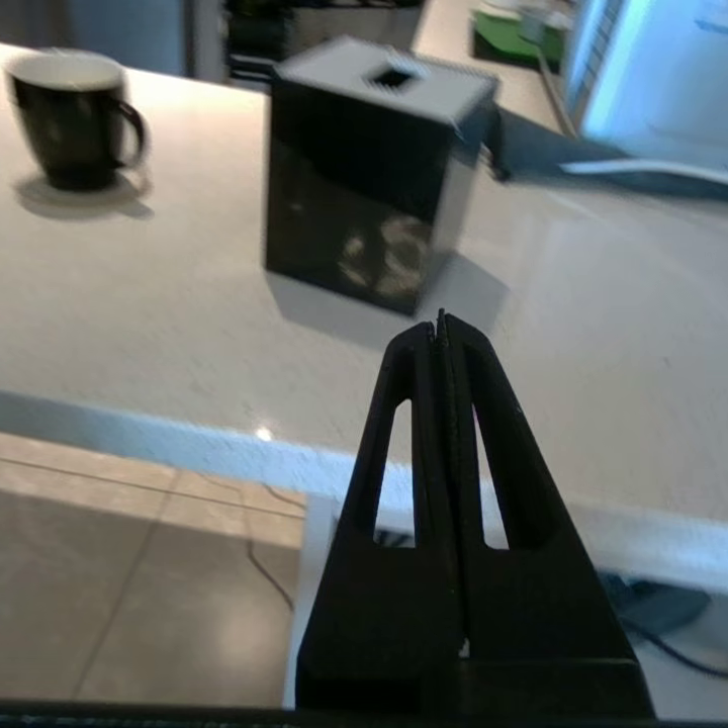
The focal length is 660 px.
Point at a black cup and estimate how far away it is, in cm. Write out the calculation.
Pixel: (69, 82)
Edge pixels: (53, 49), (106, 187)
Size in pixels = √((106 - 53)² + (187 - 49)²) = 148 px
Real size ≈ 11.3 cm
Depth = focal length × real size / size in pixels = 660 × 11.3 / 148 = 50.4 cm
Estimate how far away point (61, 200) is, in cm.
52.1
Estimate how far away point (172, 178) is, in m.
0.57
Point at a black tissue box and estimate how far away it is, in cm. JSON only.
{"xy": [383, 112], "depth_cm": 38.7}
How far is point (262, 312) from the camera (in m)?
0.45
